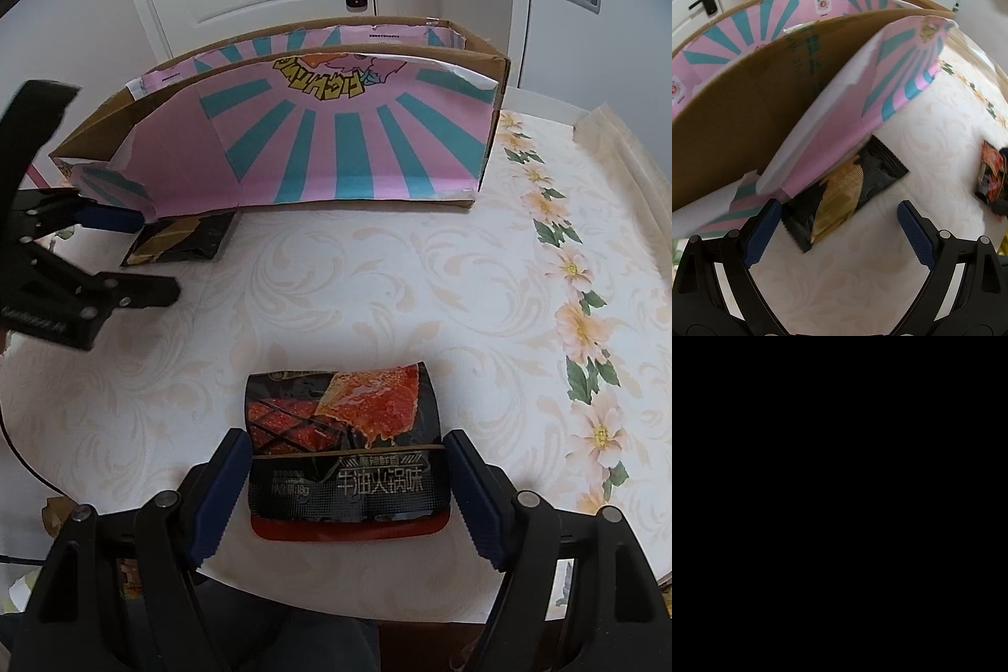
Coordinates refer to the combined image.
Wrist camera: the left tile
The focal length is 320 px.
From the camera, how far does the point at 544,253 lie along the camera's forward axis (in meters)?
0.15

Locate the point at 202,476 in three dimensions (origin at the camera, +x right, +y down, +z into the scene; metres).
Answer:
(-0.040, 0.041, 0.081)

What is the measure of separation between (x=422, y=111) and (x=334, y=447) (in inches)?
6.18

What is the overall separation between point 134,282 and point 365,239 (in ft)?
0.41

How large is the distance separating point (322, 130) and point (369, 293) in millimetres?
92

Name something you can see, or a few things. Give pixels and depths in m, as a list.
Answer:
- box (344, 129): 0.140 m
- cream floral cloth (447, 289): 0.150 m

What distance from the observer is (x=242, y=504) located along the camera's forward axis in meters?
0.12

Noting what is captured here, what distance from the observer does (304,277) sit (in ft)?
0.54

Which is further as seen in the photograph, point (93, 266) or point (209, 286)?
point (93, 266)

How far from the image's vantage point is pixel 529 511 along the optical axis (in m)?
0.06

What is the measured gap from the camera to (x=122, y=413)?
14.2 cm

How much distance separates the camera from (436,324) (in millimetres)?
142

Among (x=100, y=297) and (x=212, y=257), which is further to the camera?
(x=212, y=257)

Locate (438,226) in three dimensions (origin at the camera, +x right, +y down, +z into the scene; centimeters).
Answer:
(6.0, -6.4, 17.1)

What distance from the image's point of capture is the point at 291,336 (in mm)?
149

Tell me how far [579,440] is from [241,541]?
0.16m

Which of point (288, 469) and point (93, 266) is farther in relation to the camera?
point (93, 266)

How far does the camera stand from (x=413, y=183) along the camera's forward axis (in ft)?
0.54
